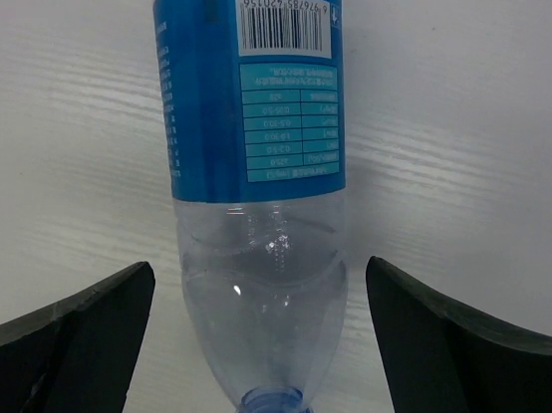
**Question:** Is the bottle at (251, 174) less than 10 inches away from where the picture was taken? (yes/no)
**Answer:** yes

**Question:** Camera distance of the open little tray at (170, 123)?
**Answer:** no open little tray in this image

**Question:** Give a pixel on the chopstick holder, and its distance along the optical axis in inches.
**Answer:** not in this picture

